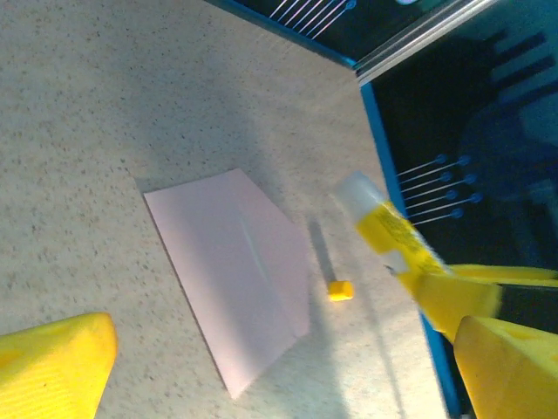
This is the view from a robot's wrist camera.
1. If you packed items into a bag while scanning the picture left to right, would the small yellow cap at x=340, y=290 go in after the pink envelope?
Yes.
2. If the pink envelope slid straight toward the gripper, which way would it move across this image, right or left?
Right.
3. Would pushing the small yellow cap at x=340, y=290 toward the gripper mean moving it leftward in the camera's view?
Yes.
